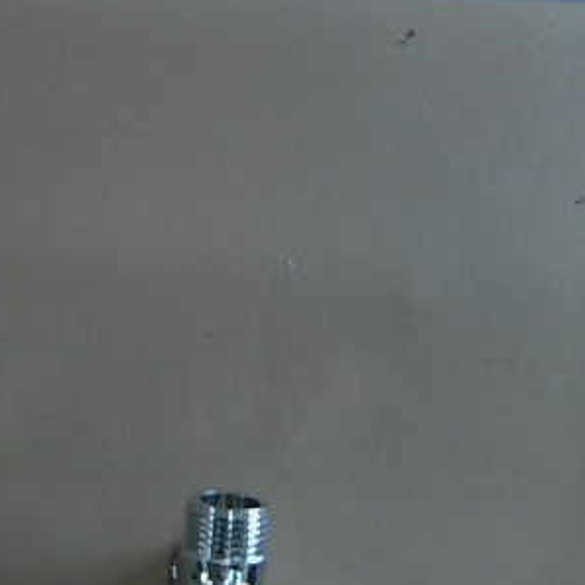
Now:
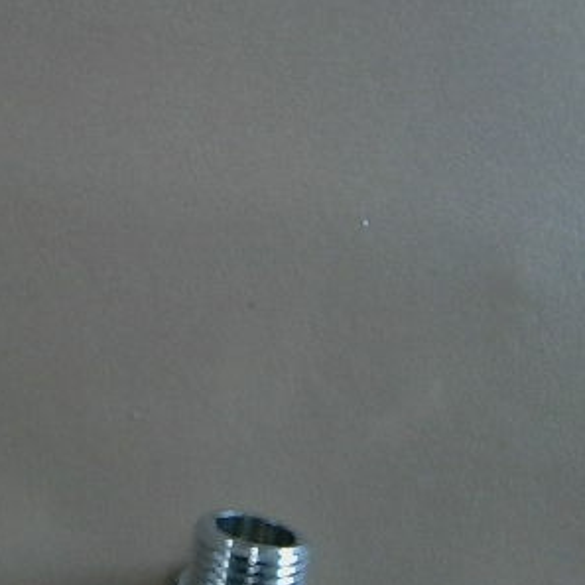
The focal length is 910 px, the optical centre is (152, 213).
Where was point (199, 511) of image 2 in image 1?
[186, 494]
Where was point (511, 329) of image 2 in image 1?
[408, 336]
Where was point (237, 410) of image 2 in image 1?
[205, 415]
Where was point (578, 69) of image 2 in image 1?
[440, 136]
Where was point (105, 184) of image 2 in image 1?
[92, 249]
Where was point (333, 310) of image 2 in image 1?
[273, 332]
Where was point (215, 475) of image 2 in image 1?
[193, 466]
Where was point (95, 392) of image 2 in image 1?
[96, 410]
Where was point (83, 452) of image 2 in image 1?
[90, 456]
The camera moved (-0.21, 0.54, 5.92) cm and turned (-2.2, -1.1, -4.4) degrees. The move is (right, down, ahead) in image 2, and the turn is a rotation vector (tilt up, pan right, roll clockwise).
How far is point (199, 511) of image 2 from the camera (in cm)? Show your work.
Match in image 1: (186, 494)
Lens distortion: small
Without the rotation = (186, 494) rotated by (2.2, 1.1, 4.4) degrees = (183, 459)
Shift in y = 459 - 511 = -52 px
Pixels from centre = 459 - 213 = 246 px
Depth = (focal length × move down - pixels from centre × move ahead) / shift = (910 × 0.54 - 246 × 5.92) / (-52) = (491.4 - 1456.32) / (-52) = -964.92 / (-52) = 18.6 cm
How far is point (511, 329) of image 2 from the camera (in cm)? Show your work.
Match in image 1: (408, 336)
Lens distortion: small
Without the rotation = (408, 336) rotated by (2.2, 1.1, 4.4) degrees = (417, 321)
Shift in x = 417 - 511 = -94 px
Pixels from centre = 417 - 152 = 265 px
Depth = (focal length × move right - pixels from centre × move ahead) / shift = (910 × (-0.21) - 265 × 5.92) / (-94) = (-191.1 - 1568.8) / (-94) = -1759.9 / (-94) = 18.7 cm
